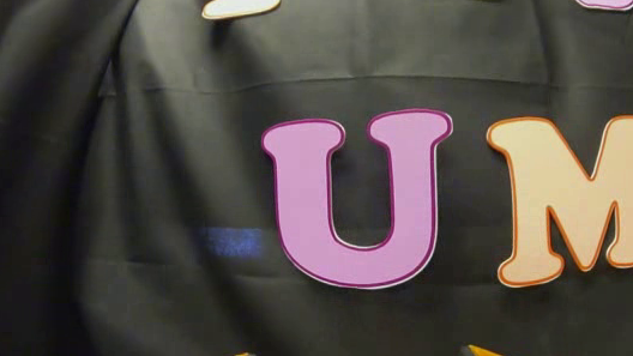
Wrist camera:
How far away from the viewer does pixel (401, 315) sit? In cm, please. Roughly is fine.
57 centimetres
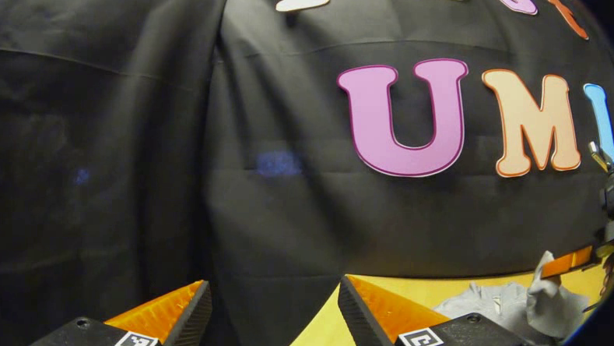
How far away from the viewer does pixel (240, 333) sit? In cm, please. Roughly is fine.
69 centimetres
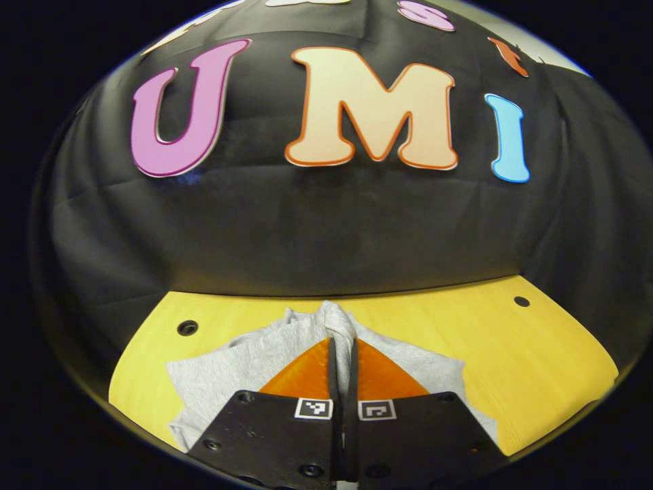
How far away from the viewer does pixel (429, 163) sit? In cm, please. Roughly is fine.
37 centimetres
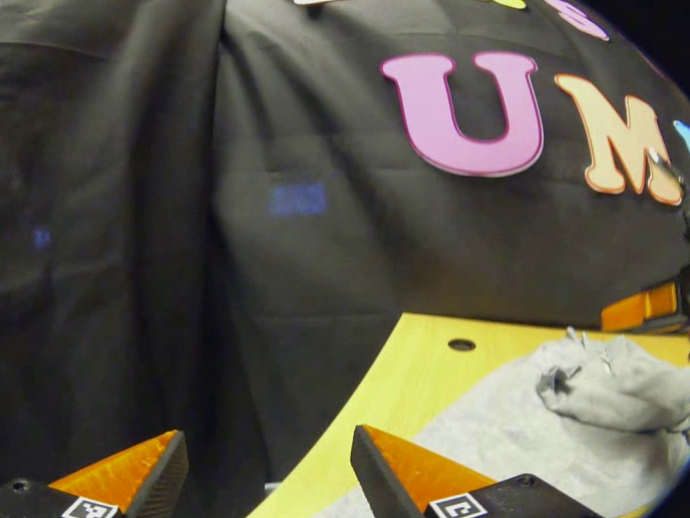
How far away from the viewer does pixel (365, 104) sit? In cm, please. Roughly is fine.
59 centimetres
